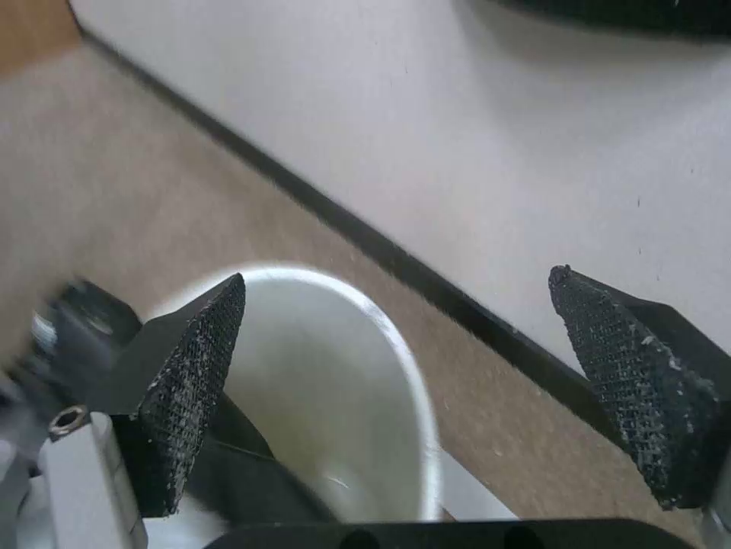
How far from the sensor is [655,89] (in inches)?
12.00

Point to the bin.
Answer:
(343, 380)

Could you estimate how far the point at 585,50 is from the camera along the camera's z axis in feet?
1.07

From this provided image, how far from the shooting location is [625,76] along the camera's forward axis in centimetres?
31.5

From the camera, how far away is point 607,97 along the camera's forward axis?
0.33 metres

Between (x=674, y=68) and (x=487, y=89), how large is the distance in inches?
6.49

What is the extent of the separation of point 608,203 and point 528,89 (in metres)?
0.12

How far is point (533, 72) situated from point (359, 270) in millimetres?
360

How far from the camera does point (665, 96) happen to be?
0.991 ft

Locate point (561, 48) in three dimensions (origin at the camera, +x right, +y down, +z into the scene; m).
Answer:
(0.180, -0.158, 0.339)

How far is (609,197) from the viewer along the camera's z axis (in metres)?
0.37

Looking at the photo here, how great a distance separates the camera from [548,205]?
0.42 m

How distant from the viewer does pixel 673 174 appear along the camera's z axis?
32.4cm

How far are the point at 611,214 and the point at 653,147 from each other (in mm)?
65

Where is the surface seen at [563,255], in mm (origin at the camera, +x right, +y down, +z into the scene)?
(233, -17, 437)
